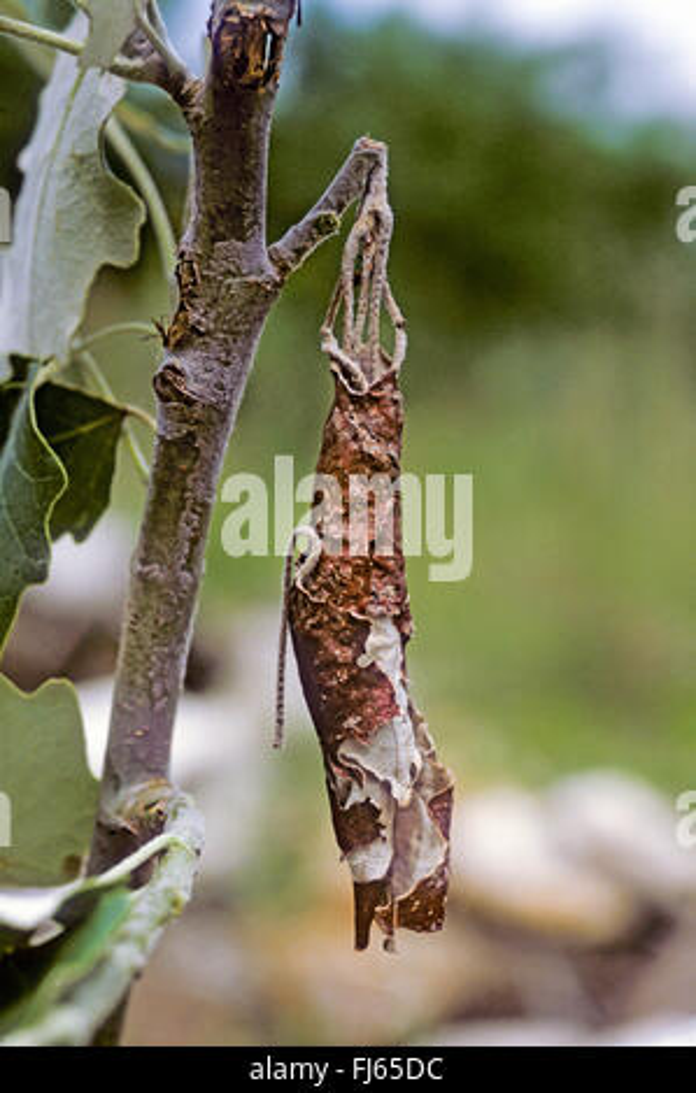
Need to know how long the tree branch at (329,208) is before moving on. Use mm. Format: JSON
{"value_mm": 13}
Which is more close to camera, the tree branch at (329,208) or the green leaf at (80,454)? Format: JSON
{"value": "tree branch"}
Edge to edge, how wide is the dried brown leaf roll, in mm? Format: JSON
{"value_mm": 10}
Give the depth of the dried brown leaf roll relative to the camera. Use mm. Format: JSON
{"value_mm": 147}
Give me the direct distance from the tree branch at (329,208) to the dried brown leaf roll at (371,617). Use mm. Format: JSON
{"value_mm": 33}
